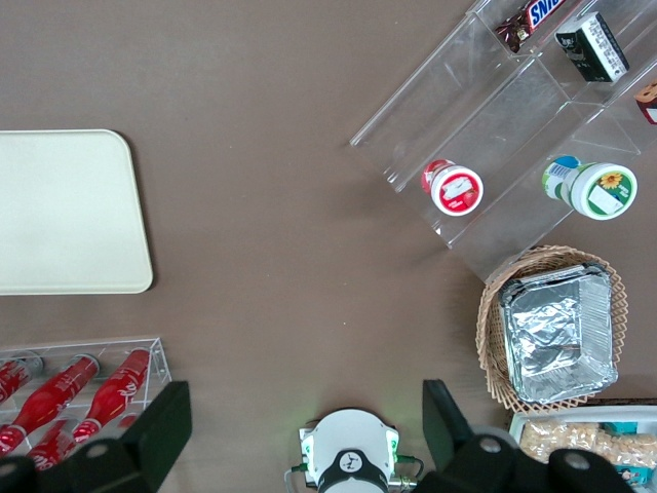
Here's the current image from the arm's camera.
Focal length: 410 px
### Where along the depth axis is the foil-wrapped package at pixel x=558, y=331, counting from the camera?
approx. 61.8 centimeters

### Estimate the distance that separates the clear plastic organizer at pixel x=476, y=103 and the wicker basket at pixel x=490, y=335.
approx. 36.7 centimeters

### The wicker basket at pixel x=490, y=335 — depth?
approx. 67.4 centimeters

